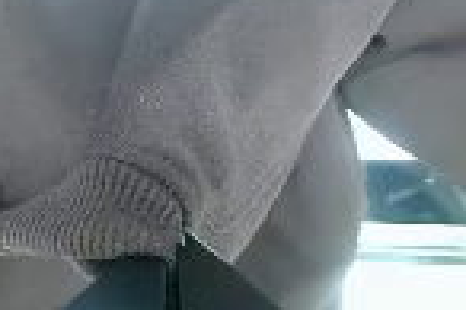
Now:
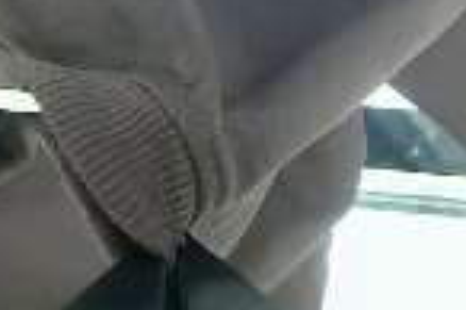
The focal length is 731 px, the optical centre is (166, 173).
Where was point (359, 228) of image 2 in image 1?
[375, 279]
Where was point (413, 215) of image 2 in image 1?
[429, 266]
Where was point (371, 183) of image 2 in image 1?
[385, 237]
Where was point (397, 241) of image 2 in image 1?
[415, 293]
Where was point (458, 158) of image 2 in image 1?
out of view
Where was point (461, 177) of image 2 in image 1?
out of view
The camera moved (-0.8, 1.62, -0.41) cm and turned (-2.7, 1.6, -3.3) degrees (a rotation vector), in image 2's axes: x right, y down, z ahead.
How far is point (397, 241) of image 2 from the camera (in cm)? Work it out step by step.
Same point in image 1: (415, 293)
Lens distortion: small
With the camera's turn undone = (415, 293) rotated by (2.7, -1.6, 3.3) degrees = (385, 270)
Disparity in y = 270 − 241 = 29 px
Pixels from centre = 270 − 173 = 97 px
Depth = (focal length × move down − pixels from centre × move ahead) ÷ disparity = (731 × 1.62 − 97 × (-0.41)) ÷ 29 = (1184.22 − (-39.77)) ÷ 29 = 1223.99 ÷ 29 = 42.2 cm
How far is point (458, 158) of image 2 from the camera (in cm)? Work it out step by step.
Same point in image 1: out of view, so can't triangulate
Depth by eye ≈ 40.2 cm
